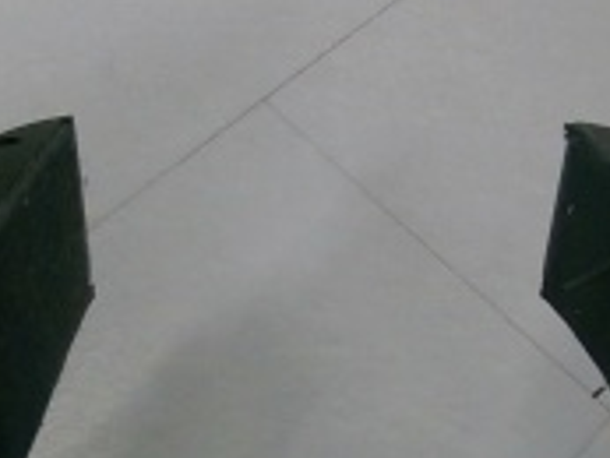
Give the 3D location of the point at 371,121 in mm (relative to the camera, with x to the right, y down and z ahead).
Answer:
(14, -23, 166)

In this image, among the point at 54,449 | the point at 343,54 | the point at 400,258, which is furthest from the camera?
the point at 343,54

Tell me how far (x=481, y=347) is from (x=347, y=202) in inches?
1.52

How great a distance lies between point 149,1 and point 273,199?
0.195 ft

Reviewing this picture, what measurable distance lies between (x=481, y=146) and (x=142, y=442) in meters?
0.091

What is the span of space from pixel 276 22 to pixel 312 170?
40mm

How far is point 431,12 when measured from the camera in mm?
180

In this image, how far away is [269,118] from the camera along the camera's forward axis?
16.5cm

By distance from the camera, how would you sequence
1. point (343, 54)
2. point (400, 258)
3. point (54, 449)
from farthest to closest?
point (343, 54)
point (400, 258)
point (54, 449)

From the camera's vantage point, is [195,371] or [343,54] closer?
[195,371]

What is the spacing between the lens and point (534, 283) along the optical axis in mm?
151

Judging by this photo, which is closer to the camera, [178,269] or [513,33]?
[178,269]

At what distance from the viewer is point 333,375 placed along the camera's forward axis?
5.51 inches

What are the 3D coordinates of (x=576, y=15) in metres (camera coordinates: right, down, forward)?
(0.063, -0.049, 0.182)

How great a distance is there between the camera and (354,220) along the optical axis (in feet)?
0.508

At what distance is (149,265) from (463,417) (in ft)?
0.213

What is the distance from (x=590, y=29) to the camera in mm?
180

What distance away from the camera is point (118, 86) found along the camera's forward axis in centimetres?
16.6

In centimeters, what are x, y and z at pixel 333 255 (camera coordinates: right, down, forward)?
(0.5, 0.5, 15.1)

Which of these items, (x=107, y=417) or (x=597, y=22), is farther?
(x=597, y=22)

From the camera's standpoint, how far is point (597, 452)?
13.6 cm

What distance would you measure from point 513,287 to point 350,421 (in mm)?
42

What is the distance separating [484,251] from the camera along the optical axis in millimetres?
153
